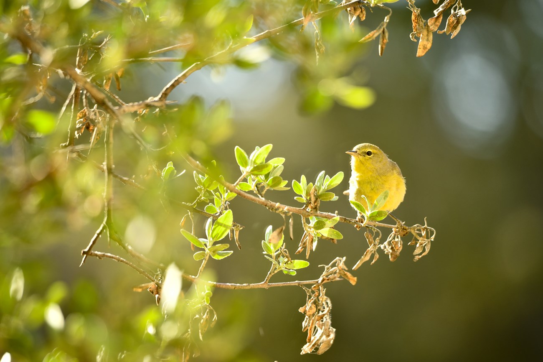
> From end to end, how long is the hanging dried pod cluster at (321, 309) (centimetres)?
8.6 centimeters end to end.
> Give me the depth of the hanging dried pod cluster at (321, 309). In centimetres, please.
It's roughly 65.8 centimeters from the lens.
